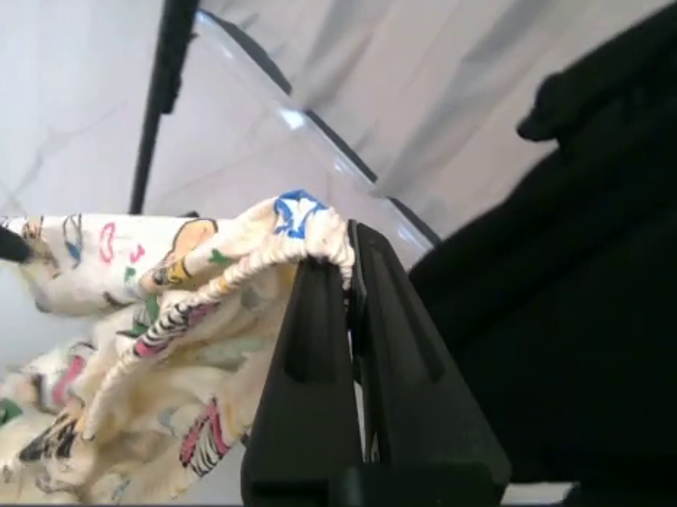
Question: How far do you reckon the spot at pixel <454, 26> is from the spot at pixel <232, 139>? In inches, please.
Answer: About 25.9 in

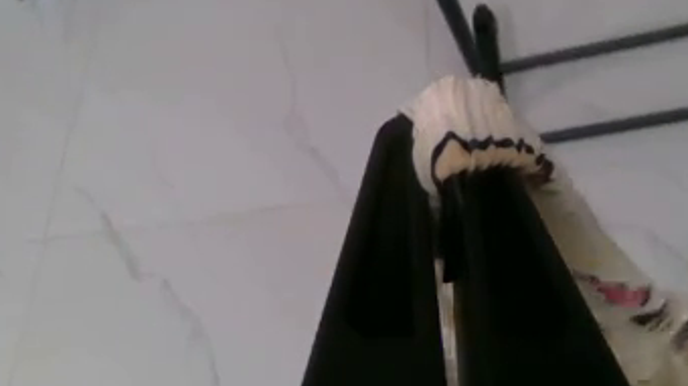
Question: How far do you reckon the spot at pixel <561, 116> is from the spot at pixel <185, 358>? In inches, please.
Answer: About 28.0 in

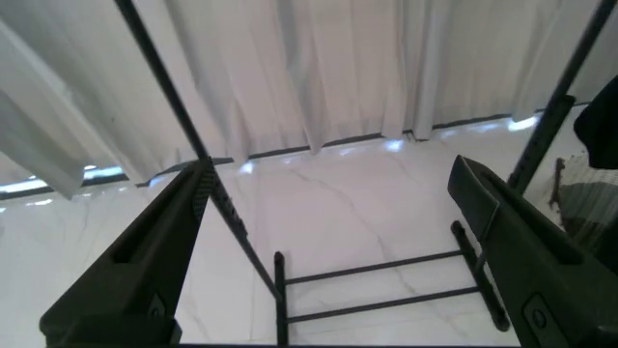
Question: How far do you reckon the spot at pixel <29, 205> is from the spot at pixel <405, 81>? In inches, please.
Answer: About 79.3 in

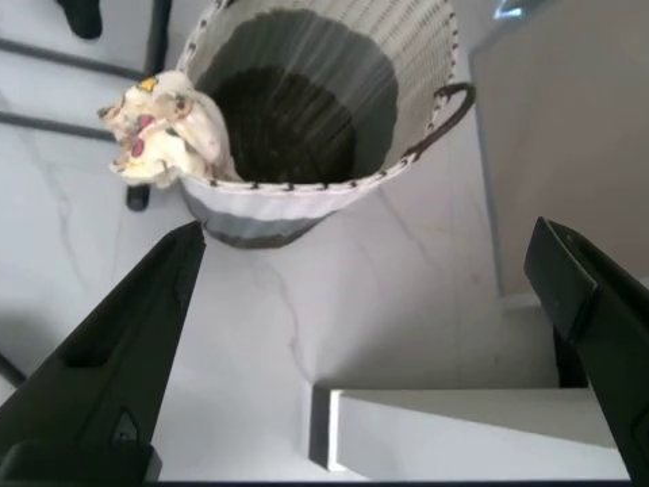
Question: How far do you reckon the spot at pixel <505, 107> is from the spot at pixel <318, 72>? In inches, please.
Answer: About 25.3 in

